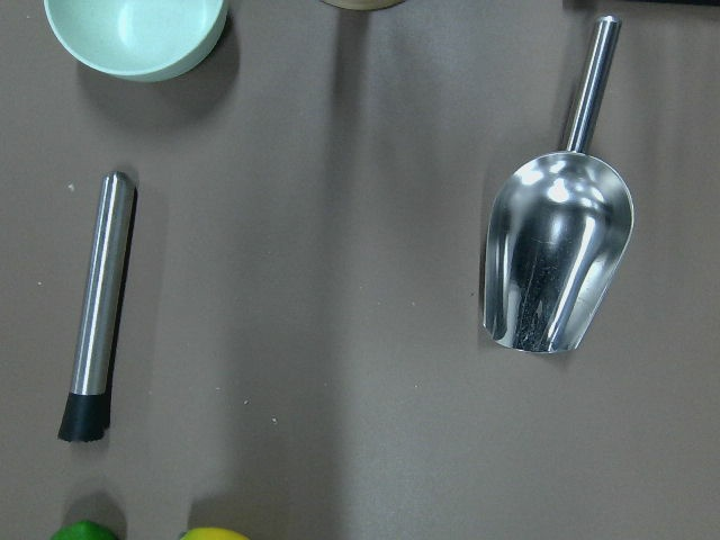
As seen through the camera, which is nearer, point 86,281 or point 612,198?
point 612,198

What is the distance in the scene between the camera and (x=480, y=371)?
397 mm

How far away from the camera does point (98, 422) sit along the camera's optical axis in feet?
1.30

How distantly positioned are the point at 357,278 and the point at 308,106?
0.14 m

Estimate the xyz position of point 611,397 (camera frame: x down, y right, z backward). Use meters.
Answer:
(0.097, 0.187, -0.390)

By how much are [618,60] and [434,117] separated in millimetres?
147

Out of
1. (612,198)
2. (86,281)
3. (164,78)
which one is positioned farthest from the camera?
(86,281)

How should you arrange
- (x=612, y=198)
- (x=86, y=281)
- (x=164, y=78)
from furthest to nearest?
(x=86, y=281) > (x=164, y=78) > (x=612, y=198)

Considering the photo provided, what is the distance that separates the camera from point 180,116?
0.42 m

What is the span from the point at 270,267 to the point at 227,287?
38 millimetres

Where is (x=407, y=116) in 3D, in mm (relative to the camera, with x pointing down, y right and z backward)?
(-119, 36, -408)

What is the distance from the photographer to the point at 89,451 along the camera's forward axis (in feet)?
1.35

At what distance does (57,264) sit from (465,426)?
34.8 cm

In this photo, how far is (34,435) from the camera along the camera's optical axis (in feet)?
1.36

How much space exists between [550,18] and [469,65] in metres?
0.07

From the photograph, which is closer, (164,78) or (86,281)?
(164,78)

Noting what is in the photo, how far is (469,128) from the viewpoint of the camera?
0.41 metres

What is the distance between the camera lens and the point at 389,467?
1.305 feet

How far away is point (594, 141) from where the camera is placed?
399 millimetres

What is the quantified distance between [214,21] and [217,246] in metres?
0.17

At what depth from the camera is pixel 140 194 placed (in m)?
0.42

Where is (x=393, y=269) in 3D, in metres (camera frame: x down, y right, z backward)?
(0.001, 0.025, -0.404)

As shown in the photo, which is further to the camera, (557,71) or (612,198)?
(557,71)
